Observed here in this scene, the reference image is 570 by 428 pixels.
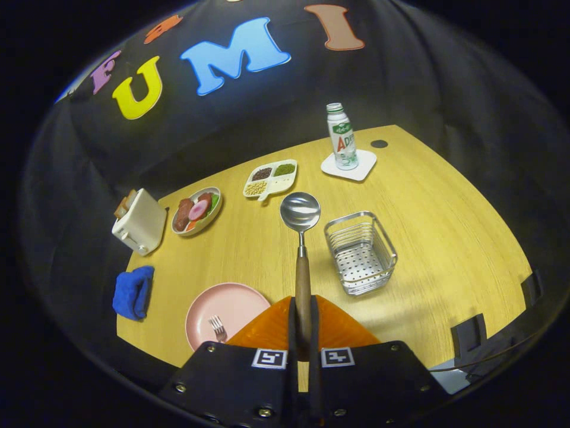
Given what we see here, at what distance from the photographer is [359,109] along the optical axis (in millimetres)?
582

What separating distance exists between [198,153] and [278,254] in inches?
24.59

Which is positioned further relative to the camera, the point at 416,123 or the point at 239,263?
the point at 416,123

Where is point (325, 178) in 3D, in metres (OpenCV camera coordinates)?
(0.104, -0.108, 0.490)

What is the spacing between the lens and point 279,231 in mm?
408

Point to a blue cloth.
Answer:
[133, 292]

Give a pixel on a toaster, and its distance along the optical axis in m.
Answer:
(140, 229), 0.476 m

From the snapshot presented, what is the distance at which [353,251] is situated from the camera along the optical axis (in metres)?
0.295

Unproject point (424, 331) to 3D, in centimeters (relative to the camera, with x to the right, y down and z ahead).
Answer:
(18.5, 18.3, 16.5)

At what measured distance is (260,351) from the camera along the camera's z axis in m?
0.063

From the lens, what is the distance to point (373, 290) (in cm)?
23.9

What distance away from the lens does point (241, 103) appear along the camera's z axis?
0.567m

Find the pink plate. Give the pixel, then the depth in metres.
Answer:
[226,312], 0.296 metres

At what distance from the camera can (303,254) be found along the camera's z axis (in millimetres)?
170

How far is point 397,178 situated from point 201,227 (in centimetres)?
51.6

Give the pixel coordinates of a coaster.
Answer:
[361, 167]

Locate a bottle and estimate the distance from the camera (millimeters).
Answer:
[342, 137], 407 millimeters

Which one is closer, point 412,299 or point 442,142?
point 412,299

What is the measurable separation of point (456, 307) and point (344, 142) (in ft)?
1.455

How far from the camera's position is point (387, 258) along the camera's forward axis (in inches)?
9.57

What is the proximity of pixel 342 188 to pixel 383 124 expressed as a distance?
46.1 cm

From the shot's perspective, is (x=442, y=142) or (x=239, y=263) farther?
(x=442, y=142)

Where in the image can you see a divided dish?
[271, 177]
